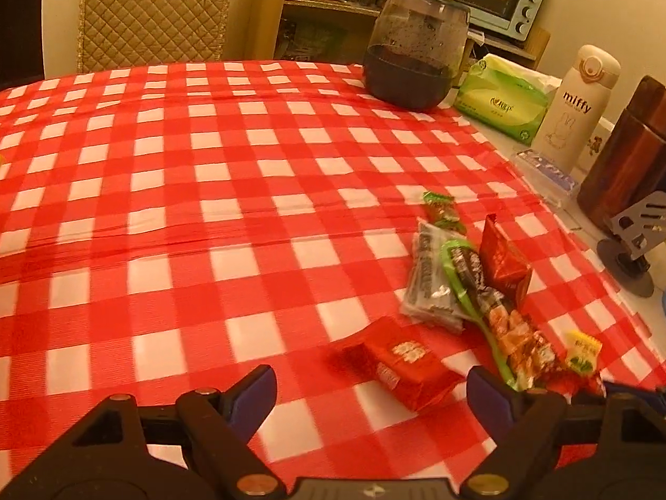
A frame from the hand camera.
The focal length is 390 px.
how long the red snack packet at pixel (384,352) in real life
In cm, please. 5.8 cm
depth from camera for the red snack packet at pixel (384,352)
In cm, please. 19.8 cm
